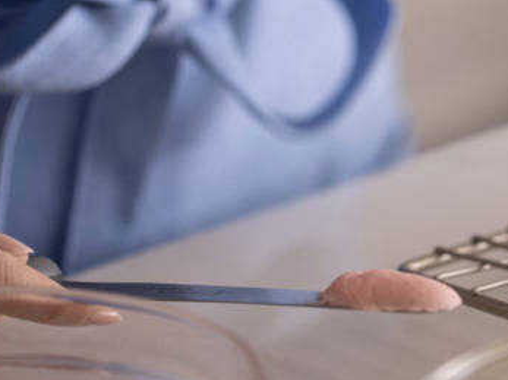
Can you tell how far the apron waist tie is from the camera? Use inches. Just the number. 37.9
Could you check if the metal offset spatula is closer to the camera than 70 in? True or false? true
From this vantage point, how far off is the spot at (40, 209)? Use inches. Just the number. 40.0
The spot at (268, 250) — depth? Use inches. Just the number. 35.8
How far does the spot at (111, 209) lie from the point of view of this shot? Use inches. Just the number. 40.3
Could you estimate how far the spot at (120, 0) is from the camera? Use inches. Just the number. 38.2
